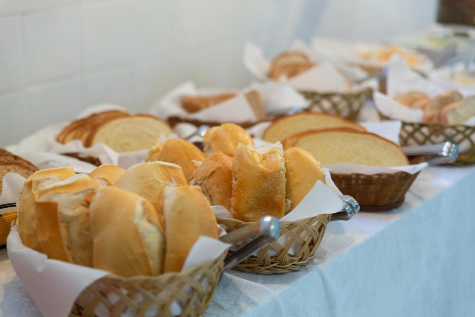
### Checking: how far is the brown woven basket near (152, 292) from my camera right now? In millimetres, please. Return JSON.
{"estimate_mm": 962}

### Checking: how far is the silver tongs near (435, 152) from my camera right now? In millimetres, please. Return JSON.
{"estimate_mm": 1421}

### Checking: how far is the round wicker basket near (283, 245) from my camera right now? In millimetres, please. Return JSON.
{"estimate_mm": 1113}

